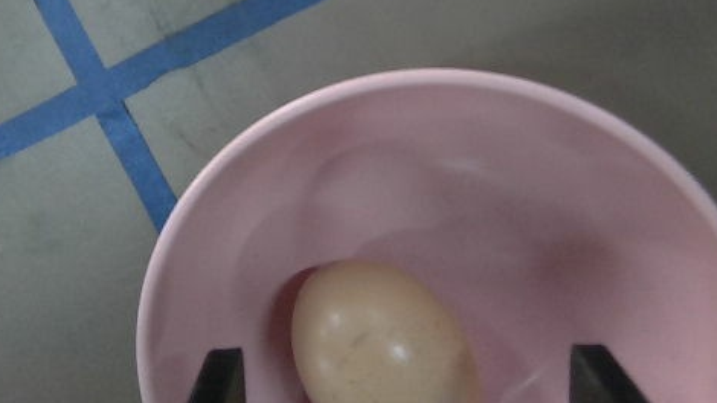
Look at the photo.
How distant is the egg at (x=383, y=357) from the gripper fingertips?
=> Approximately 1.1cm.
